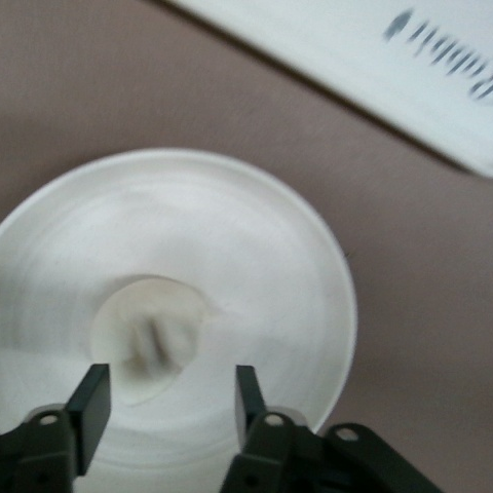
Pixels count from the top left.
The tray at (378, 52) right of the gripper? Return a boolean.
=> true
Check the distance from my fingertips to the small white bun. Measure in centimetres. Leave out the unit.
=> 4.9
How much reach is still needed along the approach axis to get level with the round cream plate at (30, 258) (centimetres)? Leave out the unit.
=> 2.5
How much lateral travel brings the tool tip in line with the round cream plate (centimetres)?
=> 6.7 to the left
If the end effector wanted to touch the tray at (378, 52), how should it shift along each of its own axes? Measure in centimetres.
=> 9.9 to the right, 15.6 up, 4.3 forward
